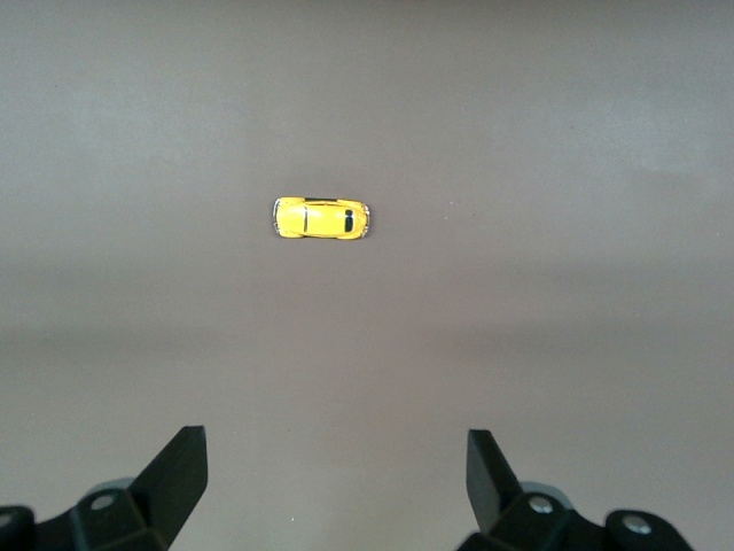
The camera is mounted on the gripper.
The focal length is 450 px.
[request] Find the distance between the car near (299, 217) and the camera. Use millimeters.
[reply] 508 millimeters
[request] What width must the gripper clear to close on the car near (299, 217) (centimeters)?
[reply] 4.3 centimeters
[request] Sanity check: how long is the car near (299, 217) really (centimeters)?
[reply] 11.1 centimeters
